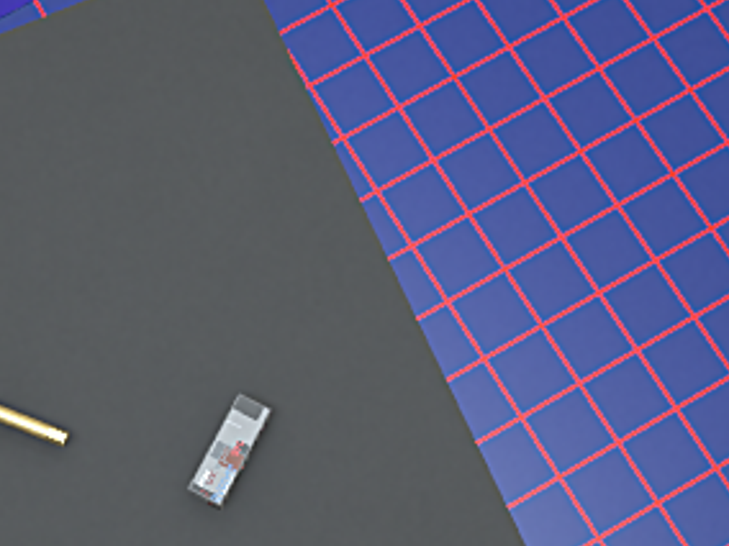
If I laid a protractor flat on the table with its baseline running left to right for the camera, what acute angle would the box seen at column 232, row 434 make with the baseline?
63°
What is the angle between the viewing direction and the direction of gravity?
17°
